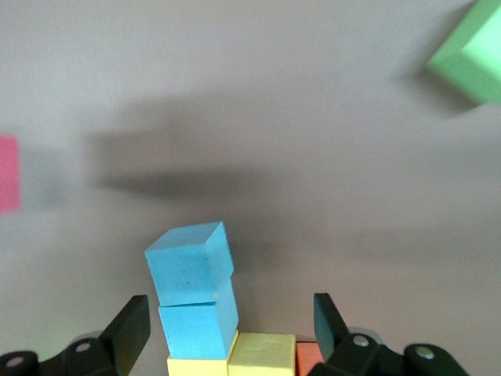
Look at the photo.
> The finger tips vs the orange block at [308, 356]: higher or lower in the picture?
higher
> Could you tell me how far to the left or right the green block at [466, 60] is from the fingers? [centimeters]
16.1 to the right
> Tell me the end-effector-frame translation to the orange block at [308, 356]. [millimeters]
73 to the right, 137 down, 143 forward
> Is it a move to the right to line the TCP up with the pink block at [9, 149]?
no
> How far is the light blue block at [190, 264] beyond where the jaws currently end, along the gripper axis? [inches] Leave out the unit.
4.4
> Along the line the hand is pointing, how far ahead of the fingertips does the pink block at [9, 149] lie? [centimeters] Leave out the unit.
19.7
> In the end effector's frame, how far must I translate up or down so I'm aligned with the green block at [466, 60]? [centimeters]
14.3 up
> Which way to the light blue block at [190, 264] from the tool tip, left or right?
left
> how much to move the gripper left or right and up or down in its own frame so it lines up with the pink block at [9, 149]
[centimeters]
26.8 to the left, 8.4 up
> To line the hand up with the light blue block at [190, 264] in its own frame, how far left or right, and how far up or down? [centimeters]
4.4 to the left, 2.2 down
